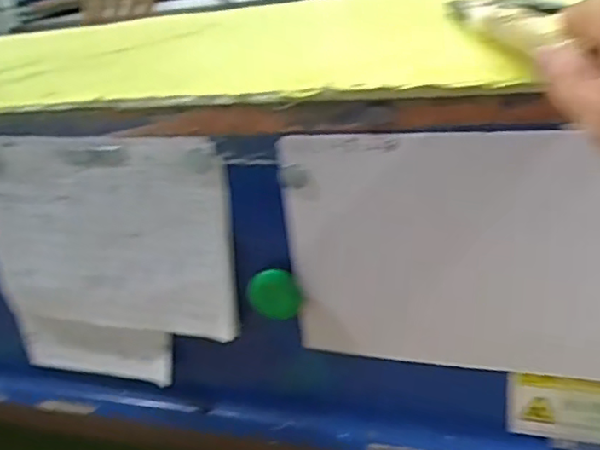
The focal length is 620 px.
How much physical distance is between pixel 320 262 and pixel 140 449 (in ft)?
1.298

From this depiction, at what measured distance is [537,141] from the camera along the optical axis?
35.5 centimetres

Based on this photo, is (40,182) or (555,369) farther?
(40,182)

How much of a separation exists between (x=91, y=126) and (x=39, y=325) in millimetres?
209

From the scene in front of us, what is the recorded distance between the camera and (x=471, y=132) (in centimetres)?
36.4

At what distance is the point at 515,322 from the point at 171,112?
26.9cm

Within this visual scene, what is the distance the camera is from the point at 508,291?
41.2 cm

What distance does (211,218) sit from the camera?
0.449m

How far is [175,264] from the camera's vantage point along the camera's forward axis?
1.570ft

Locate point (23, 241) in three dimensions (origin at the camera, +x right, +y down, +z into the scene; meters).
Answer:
(-0.225, 0.014, 0.507)

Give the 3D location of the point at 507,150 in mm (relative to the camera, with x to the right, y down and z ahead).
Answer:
(121, -43, 364)

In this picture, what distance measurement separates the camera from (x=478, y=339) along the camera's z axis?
1.401 feet

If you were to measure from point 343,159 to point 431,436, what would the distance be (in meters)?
0.226

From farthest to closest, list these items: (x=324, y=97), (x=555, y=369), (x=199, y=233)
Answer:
(x=199, y=233)
(x=555, y=369)
(x=324, y=97)

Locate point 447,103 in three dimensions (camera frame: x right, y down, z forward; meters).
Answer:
(0.084, -0.069, 0.357)

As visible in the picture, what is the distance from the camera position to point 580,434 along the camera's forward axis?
423mm

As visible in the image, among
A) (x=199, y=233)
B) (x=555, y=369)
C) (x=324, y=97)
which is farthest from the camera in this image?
(x=199, y=233)

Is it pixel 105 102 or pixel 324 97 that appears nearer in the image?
pixel 324 97

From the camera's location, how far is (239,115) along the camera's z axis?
405mm

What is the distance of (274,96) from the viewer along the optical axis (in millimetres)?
386

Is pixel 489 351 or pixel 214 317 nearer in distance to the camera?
pixel 489 351

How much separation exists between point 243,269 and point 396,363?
133mm

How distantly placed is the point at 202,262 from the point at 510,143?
0.767 feet
